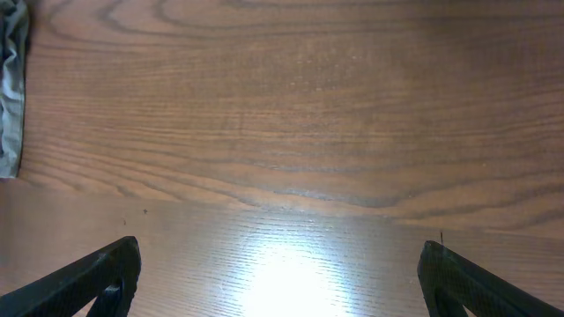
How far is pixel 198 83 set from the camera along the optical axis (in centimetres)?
34.9

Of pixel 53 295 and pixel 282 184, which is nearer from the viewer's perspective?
pixel 53 295

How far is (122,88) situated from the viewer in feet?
1.261

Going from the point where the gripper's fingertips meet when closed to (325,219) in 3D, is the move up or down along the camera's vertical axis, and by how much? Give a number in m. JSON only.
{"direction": "down", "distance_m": 0.031}

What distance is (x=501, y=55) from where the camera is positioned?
25.5cm

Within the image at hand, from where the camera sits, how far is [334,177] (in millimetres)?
299

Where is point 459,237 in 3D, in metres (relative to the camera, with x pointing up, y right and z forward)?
(-0.075, 0.168, 0.264)

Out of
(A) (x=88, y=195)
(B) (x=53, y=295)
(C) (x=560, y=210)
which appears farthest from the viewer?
(A) (x=88, y=195)

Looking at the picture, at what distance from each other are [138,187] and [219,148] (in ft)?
0.428

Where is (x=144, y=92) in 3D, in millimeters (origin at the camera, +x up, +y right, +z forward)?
(84, -176, 373)

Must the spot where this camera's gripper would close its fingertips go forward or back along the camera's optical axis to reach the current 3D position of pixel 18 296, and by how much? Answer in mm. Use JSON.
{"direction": "back", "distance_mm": 37}

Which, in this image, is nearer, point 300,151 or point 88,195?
point 300,151

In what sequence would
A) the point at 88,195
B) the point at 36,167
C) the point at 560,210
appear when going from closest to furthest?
1. the point at 560,210
2. the point at 88,195
3. the point at 36,167

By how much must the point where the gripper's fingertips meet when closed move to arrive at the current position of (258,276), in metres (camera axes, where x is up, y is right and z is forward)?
(-0.101, -0.023, 0.229)

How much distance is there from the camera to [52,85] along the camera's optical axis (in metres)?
0.425

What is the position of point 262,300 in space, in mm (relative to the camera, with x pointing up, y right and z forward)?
(-163, -19, 323)

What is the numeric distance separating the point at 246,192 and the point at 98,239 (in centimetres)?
23.8

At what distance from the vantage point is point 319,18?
0.305m

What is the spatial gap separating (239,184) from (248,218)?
0.134 feet

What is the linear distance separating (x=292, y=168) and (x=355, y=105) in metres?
0.094

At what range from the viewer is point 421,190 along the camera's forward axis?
0.274 metres

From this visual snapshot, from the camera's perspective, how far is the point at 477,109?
260 mm

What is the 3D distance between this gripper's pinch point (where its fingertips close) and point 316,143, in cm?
22.0

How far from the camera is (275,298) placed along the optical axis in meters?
0.318

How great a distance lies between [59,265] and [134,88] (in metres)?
0.288

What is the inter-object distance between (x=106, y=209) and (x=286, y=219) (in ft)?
0.852

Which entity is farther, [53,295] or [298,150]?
[298,150]
